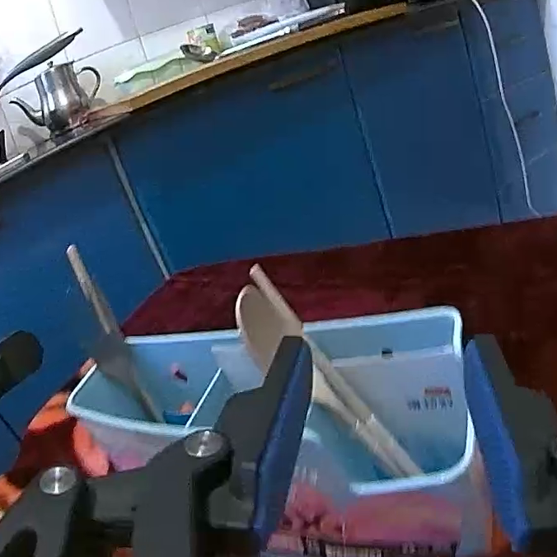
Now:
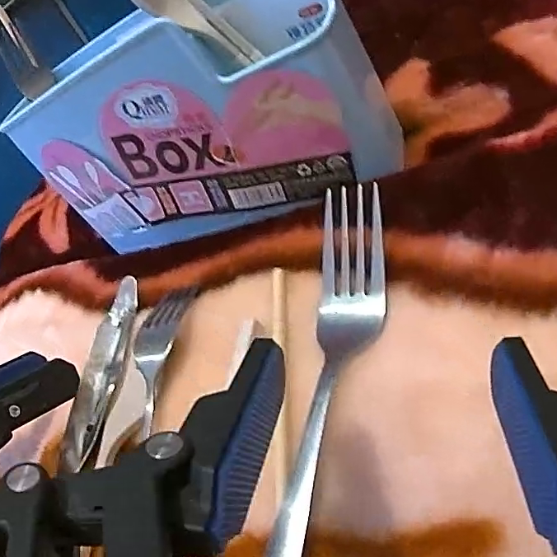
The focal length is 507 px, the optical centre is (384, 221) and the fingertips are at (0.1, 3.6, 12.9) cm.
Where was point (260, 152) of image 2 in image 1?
[371, 535]
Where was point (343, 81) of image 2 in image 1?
[472, 502]
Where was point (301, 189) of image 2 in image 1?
out of view
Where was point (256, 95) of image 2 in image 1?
[385, 503]
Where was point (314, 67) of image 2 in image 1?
[450, 493]
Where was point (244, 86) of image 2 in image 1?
[376, 497]
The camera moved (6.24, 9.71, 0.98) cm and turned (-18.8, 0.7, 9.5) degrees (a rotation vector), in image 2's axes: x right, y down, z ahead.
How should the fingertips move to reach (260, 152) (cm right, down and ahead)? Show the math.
Match in image 1: (371, 535)
Lens distortion: too large to triangulate
Depth by eye: about 21.3 cm
Right of the camera: about -5.4 cm
Down from the camera: about -3.0 cm
Offset = (right, down, depth) - fingertips = (-5.4, -3.0, 21.3) - (0.1, 3.6, 12.9) = (-5.5, -6.6, 8.4) cm
Between the fingers? no
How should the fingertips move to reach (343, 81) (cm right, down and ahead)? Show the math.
Match in image 1: (472, 502)
Lens distortion: too large to triangulate
Depth by eye: about 20.0 cm
Right of the camera: about -1.7 cm
Down from the camera: about -5.7 cm
Offset = (right, down, depth) - fingertips = (-1.7, -5.7, 20.0) - (0.1, 3.6, 12.9) = (-1.8, -9.3, 7.1) cm
Between the fingers? no
